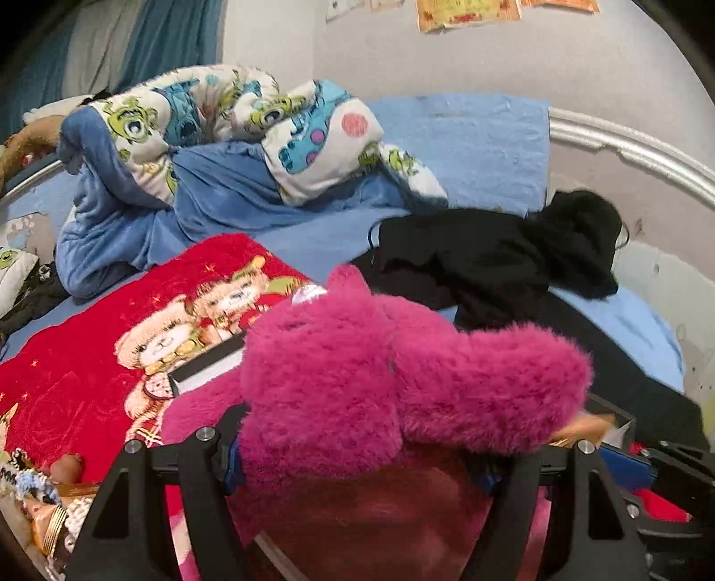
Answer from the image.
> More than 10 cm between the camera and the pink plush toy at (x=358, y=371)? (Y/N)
N
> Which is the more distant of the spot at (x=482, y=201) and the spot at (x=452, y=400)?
the spot at (x=482, y=201)
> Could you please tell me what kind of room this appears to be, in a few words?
A cluttered bedroom
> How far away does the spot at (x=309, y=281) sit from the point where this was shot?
38.1 cm
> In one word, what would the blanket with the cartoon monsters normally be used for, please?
Warmth
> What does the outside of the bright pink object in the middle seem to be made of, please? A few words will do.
Soft, fluffy plush fabric
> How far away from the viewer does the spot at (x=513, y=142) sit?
55.9 cm
